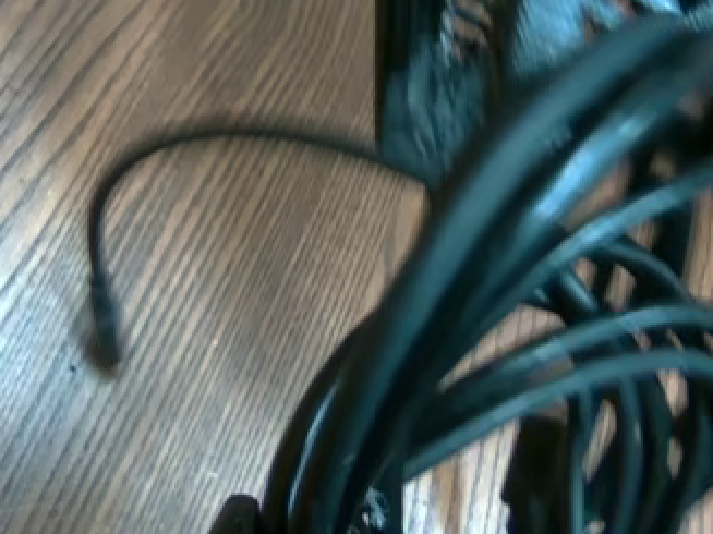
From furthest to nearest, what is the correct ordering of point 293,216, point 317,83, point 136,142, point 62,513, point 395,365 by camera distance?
point 317,83, point 293,216, point 136,142, point 62,513, point 395,365

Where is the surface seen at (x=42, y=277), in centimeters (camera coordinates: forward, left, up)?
(21.4, 9.8, -0.3)

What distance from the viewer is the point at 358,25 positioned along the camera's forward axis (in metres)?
0.301

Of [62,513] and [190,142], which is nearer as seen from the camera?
[62,513]

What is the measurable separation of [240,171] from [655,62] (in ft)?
0.584

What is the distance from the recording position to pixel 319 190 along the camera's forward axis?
0.271m

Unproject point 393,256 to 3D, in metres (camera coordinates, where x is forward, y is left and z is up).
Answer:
(0.279, -0.014, 0.004)

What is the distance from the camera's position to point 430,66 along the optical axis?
138 millimetres

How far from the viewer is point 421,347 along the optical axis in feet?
0.286

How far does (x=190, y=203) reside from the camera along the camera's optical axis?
244 millimetres

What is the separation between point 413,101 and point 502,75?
0.131 feet

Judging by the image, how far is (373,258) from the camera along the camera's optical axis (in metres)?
0.275

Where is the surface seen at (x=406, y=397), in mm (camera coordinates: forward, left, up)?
(86, -6, -16)

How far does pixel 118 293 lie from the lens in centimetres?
22.4

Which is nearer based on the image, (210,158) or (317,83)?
(210,158)

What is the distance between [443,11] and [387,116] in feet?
0.072

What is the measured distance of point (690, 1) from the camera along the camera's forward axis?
0.105 m

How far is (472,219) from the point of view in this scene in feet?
0.286

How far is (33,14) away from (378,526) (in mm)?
221

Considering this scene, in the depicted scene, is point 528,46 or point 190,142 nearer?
point 528,46

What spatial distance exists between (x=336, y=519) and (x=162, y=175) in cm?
18.4

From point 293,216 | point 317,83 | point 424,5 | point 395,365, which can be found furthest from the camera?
point 317,83

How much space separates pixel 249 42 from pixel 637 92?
203 mm
